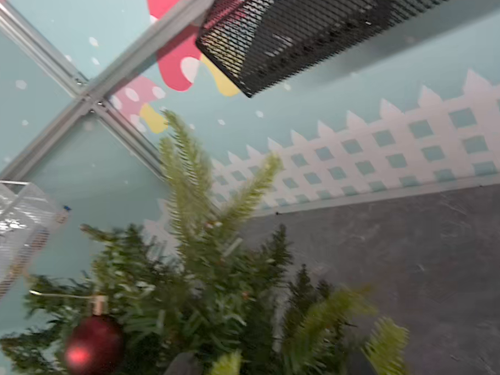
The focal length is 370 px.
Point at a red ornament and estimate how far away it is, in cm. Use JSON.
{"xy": [93, 351], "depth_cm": 17.2}
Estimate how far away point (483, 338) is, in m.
0.41
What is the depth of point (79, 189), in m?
0.78
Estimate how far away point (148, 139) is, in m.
0.88
